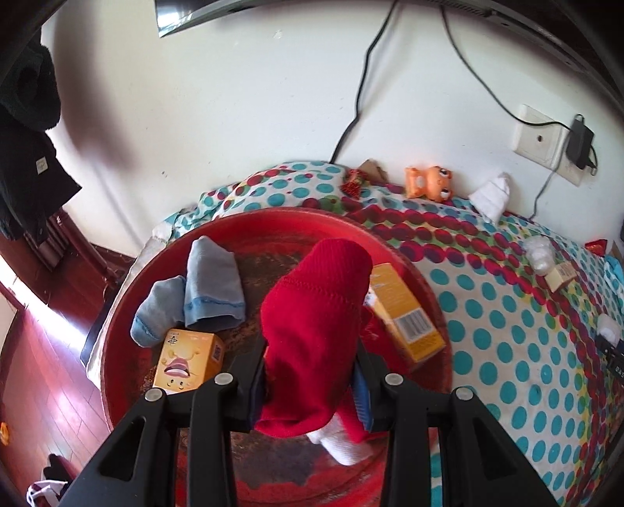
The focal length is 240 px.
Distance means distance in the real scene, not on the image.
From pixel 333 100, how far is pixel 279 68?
10.2 cm

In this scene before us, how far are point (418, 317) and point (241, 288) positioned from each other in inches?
6.76

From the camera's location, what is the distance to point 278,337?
9.0cm

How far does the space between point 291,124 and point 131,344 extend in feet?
1.30

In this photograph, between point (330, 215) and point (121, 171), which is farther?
point (121, 171)

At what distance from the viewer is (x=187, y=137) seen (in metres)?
0.41

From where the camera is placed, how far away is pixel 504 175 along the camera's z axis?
0.26 m

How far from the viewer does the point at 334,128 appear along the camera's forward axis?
33.4 centimetres

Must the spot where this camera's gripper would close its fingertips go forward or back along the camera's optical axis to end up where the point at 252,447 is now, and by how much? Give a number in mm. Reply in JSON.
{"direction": "forward", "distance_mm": 22}

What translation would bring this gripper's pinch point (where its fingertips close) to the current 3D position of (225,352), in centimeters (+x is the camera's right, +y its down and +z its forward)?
(-7.9, 4.5, 8.0)

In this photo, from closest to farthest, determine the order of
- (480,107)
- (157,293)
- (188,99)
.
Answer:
(157,293)
(480,107)
(188,99)

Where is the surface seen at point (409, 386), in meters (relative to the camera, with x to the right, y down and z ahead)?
(0.034, 0.040, 0.069)

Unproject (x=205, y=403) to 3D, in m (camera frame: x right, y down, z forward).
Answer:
(-0.031, 0.041, 0.059)

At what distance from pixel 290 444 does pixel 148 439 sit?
15.0 cm

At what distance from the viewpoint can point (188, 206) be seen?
23.20 inches

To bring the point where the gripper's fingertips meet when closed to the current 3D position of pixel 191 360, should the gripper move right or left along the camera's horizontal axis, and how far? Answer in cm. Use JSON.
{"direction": "left", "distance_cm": 9.8}

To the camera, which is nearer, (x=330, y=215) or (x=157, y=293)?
(x=157, y=293)

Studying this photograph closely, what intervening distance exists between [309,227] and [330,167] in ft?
0.49

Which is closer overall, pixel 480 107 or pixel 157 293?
pixel 157 293

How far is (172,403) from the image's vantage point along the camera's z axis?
0.06m

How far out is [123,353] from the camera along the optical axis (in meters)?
0.19

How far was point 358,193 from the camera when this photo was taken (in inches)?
13.63

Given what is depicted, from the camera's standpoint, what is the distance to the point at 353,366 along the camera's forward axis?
0.09 metres

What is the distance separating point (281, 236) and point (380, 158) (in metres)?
0.21

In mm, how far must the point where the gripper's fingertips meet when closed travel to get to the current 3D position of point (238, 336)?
116

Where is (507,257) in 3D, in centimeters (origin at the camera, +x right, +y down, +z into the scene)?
(28.4, -1.6, 25.4)

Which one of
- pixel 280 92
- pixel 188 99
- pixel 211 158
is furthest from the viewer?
pixel 211 158
